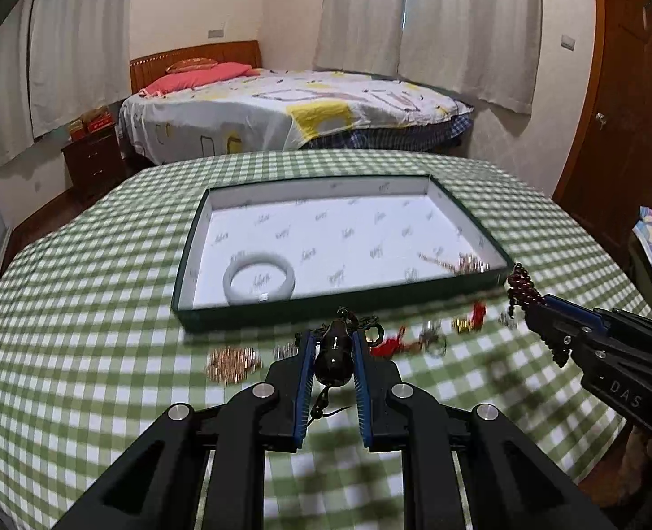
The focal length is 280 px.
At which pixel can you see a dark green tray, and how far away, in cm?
(254, 314), 20.8 cm

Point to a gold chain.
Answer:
(468, 264)

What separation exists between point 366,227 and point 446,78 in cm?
162.9

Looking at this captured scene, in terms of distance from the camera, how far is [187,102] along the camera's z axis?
33.23 inches

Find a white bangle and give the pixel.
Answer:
(289,282)

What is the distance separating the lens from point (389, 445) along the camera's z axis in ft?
0.198

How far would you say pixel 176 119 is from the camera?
0.911 m

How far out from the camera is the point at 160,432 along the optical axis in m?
0.053

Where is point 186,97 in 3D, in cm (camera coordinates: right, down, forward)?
(-64.1, -76.4, 97.8)

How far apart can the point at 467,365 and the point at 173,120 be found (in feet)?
4.173

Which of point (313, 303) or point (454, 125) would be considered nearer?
point (313, 303)

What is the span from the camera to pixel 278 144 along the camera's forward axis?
61.1cm

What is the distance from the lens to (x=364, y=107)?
73.4 cm

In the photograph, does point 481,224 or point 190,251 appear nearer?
point 190,251

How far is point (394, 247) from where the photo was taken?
304 mm

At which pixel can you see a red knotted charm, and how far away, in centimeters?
[390, 343], 20.3 centimeters

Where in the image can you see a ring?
(433,339)

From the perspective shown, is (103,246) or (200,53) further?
(200,53)

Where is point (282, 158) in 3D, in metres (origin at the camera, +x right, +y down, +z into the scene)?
(-0.092, -0.226, 0.551)

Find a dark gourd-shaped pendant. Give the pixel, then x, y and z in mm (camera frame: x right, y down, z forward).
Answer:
(333,359), at (3, 37, 105)

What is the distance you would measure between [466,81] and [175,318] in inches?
71.36

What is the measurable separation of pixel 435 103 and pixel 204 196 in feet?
4.468

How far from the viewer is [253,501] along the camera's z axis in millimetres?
40
